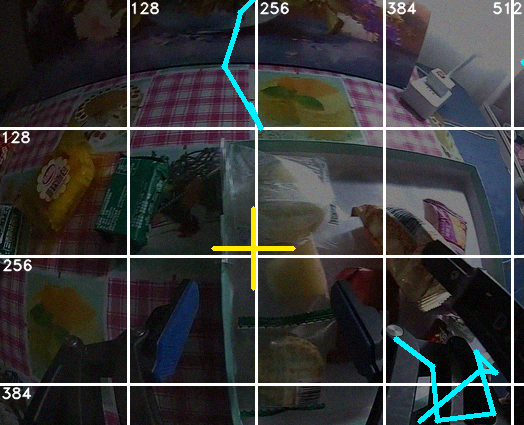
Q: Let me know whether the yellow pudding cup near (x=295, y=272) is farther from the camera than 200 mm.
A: No.
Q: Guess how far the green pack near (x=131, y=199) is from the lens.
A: 166 mm.
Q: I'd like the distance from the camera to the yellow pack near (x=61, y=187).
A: 155 mm.
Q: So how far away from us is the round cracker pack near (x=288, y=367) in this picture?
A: 131 mm.
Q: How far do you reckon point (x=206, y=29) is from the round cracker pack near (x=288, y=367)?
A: 347 mm.
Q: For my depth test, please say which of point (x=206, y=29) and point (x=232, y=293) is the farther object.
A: Point (x=206, y=29).
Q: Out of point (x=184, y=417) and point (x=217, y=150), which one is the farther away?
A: Point (x=217, y=150).
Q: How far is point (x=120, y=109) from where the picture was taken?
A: 230 mm.
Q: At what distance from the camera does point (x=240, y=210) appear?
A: 154 mm.
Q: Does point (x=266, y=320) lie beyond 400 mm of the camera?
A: No.
